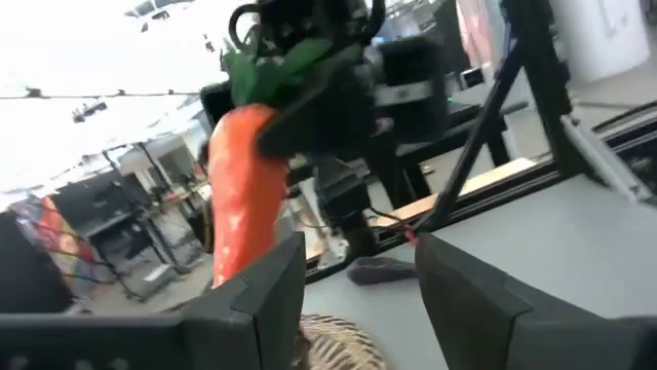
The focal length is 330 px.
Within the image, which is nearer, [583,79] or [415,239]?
[415,239]

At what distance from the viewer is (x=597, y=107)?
272.9 centimetres

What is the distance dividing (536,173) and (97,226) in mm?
4138

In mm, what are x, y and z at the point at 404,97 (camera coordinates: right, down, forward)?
(44, -54, 199)

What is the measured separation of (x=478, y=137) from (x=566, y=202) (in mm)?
149

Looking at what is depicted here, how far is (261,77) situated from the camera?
0.195 metres

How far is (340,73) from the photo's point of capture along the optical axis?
0.615 ft

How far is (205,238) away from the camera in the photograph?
3879 mm

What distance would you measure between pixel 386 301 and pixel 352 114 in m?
0.323

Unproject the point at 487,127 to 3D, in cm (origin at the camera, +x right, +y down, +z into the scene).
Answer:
(23.5, -9.1, 50.1)

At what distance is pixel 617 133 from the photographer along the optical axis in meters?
0.544

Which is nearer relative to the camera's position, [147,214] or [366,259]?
[366,259]

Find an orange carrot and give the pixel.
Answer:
[244, 195]

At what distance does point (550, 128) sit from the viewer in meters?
0.496

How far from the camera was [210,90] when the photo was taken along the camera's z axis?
9.52 inches

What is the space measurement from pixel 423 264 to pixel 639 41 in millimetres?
4243

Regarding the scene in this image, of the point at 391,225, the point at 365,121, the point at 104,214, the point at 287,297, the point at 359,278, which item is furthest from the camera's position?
the point at 104,214

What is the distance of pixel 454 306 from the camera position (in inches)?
3.12
